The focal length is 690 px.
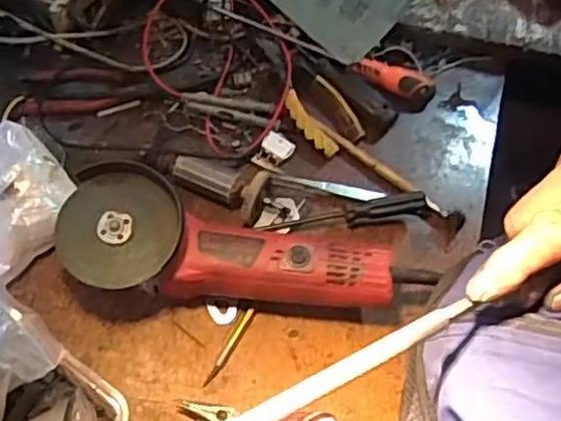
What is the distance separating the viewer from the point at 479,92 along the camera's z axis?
2.456 feet

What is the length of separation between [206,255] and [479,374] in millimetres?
286

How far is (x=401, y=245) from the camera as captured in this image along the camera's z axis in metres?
0.66

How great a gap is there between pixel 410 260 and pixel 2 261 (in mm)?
372

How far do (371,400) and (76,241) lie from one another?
0.942 ft

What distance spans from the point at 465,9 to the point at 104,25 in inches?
14.83

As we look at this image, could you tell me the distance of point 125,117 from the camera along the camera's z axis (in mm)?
677

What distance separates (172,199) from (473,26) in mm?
378

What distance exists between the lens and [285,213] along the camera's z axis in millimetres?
641

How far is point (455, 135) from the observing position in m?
0.72

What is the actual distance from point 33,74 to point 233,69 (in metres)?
0.20

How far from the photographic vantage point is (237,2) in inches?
28.35

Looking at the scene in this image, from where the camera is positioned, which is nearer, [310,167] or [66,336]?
[66,336]

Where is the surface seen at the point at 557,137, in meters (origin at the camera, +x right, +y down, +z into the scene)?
(0.578, -0.150, 1.502)

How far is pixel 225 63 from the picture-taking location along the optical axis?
70.9cm

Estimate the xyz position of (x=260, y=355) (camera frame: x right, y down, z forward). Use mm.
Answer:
(-19, 129, 599)

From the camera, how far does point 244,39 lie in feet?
2.38

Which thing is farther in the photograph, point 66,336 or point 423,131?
point 423,131

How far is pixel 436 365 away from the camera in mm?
359

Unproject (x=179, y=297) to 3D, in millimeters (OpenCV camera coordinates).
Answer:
(-91, 78, 599)
